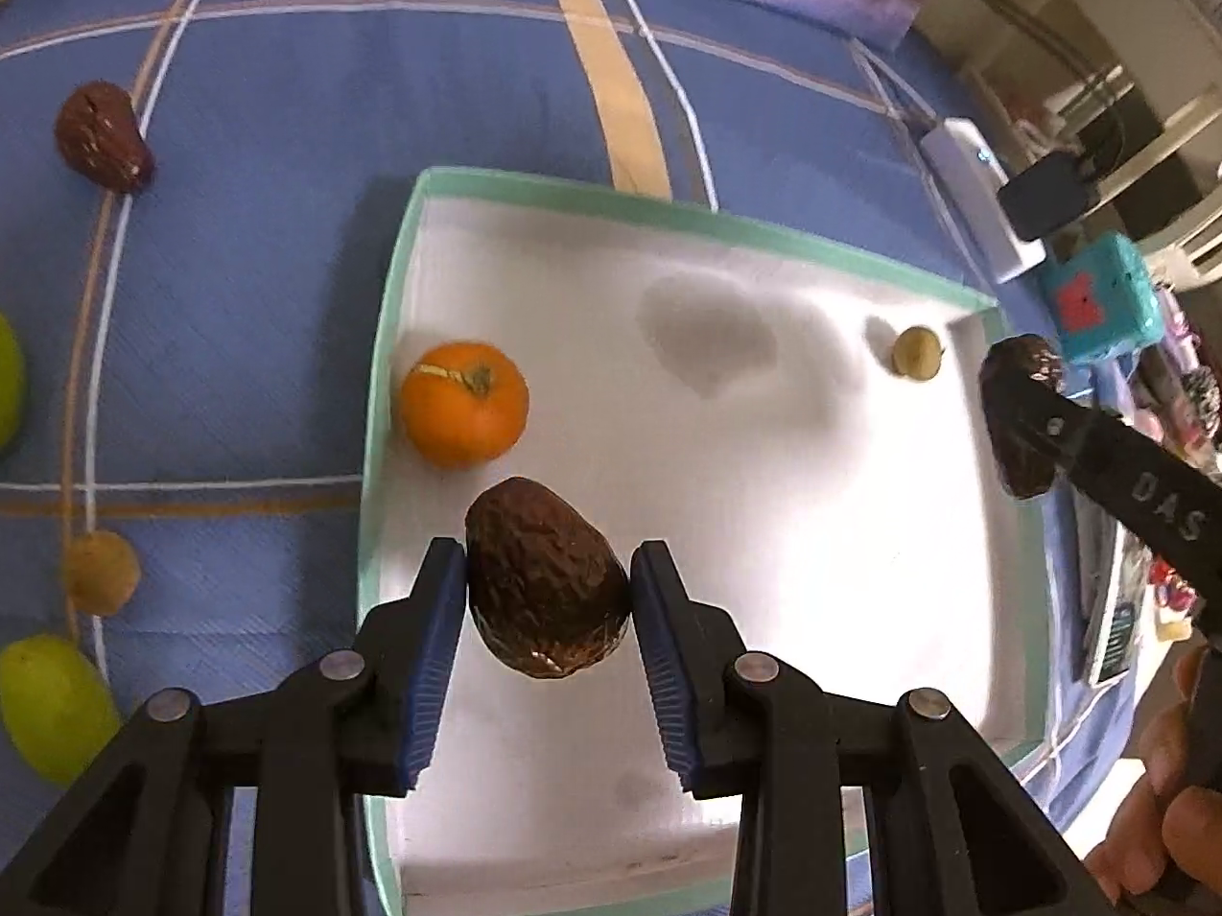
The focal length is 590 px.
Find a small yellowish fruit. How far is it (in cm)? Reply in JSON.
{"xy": [914, 352], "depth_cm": 22.2}
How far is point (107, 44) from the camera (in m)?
0.19
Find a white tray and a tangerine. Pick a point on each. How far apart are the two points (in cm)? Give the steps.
White tray: at (379, 395), depth ≈ 15.1 cm
Tangerine: at (465, 401), depth ≈ 15.2 cm
Difference in the image plane ≈ 2.3 cm
Depth difference = 15.2 − 15.1 = 0.1 cm
Distance = √(difference in the image plane² + depth difference²) = √(2.3² + 0.1²) = 2.3 cm
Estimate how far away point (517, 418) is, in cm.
16.0
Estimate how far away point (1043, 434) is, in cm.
14.1
